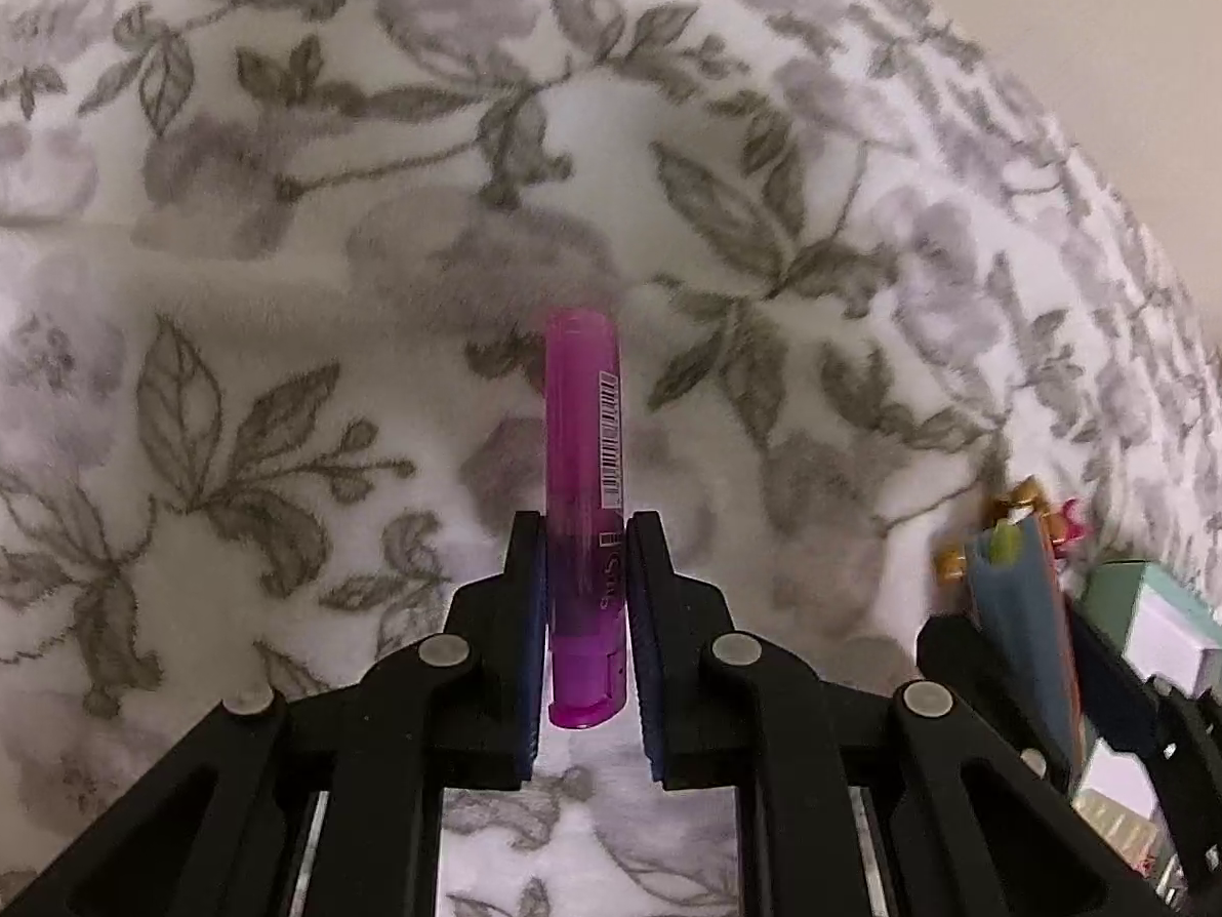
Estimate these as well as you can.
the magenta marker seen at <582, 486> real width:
14 millimetres
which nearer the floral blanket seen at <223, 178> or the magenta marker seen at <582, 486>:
The magenta marker
